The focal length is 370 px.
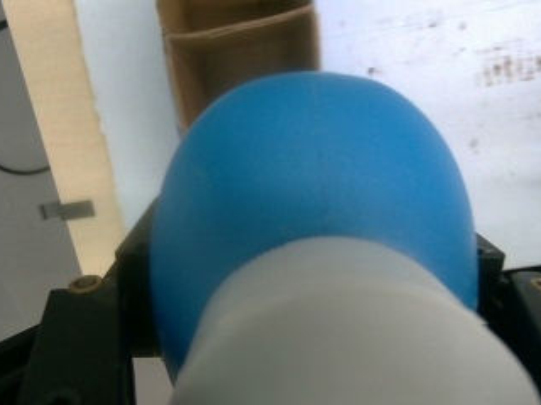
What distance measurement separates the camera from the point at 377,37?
0.392m

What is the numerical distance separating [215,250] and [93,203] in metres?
0.419

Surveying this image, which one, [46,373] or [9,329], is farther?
[9,329]

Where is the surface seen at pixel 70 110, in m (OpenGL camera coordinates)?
(-0.234, 0.107, -0.416)

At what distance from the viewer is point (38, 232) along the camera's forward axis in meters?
1.185

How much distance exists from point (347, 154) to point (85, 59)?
0.413 meters

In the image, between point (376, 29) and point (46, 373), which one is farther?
point (376, 29)

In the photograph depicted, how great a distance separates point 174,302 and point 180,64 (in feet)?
0.695

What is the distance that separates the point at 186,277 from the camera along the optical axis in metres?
0.081

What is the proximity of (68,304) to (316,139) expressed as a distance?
63 millimetres

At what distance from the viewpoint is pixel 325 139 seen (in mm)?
81

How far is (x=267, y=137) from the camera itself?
8.2 cm

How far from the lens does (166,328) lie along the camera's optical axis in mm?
84

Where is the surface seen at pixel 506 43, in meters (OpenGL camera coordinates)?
(0.250, 0.169, -0.398)

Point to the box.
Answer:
(242, 51)

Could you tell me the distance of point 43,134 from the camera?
424 mm

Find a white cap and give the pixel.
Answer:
(352,336)

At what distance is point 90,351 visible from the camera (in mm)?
63
